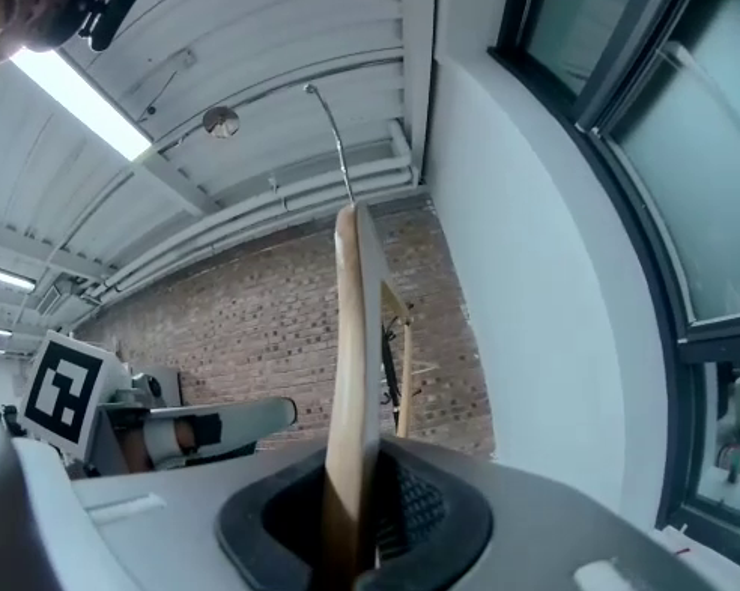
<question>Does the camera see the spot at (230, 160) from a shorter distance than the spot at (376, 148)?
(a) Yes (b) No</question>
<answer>(a)</answer>
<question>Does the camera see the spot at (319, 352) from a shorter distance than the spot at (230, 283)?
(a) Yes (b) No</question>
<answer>(a)</answer>
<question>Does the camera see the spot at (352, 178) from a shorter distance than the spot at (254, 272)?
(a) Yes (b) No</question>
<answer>(a)</answer>
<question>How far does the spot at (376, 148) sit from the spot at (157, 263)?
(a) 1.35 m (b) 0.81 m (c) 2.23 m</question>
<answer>(c)</answer>
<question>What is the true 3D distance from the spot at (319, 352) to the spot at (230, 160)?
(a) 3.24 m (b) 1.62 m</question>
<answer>(b)</answer>
